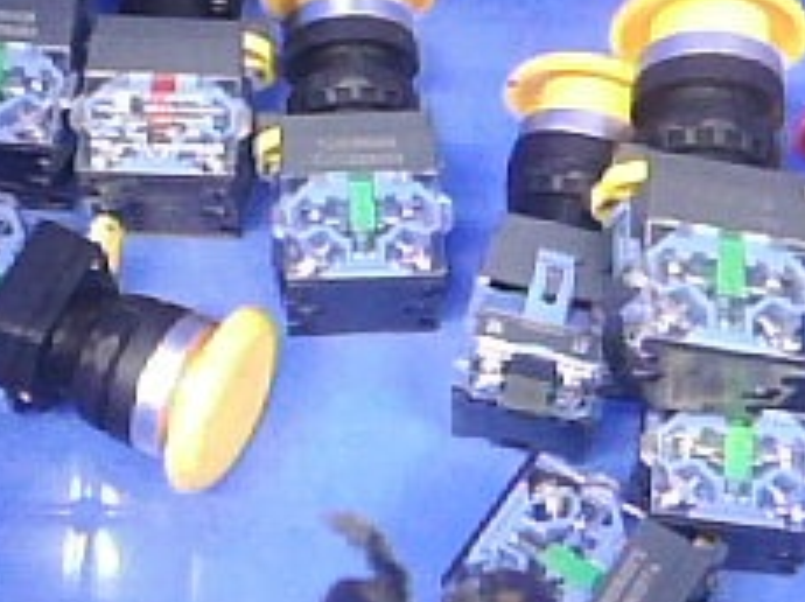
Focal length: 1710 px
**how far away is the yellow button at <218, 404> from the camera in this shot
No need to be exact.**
Roughly 13 inches.

